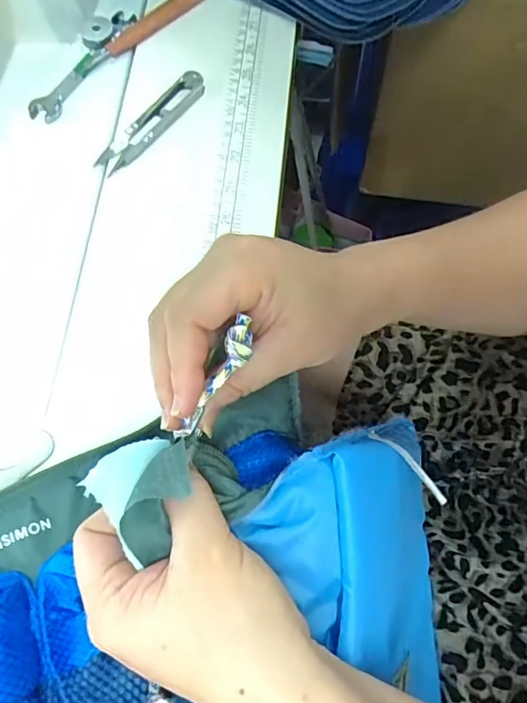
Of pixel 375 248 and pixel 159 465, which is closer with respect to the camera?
pixel 159 465

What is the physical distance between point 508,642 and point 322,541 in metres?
0.183

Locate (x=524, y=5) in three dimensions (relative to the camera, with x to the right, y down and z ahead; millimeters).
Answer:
(207, -275, 424)

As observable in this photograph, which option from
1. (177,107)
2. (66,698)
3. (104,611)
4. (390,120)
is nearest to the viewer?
(104,611)

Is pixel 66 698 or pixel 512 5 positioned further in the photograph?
pixel 512 5

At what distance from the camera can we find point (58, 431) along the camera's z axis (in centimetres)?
29.2

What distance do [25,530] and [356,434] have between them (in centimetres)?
17.8

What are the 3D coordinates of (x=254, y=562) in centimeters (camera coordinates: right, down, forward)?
(-0.3, 8.1, 20.0)

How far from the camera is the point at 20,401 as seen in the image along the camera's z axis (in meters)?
0.303

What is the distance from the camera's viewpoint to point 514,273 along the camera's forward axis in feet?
0.966

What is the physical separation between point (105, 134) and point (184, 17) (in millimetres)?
140

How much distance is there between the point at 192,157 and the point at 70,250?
10.7 cm

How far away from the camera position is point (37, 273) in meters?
0.343

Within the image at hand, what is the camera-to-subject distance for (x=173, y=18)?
43.8 cm

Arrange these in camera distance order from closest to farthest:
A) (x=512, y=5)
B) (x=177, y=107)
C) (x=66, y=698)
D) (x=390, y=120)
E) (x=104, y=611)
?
(x=104, y=611) < (x=66, y=698) < (x=177, y=107) < (x=512, y=5) < (x=390, y=120)

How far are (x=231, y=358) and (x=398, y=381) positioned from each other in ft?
0.974

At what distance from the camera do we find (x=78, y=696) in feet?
0.758

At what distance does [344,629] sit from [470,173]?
20.53 inches

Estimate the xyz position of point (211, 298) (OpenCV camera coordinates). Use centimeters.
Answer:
(-2.0, -2.1, 20.6)

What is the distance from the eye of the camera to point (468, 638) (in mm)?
362

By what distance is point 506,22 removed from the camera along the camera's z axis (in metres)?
0.435

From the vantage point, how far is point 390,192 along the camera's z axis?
653mm

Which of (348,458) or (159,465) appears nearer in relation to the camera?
(159,465)
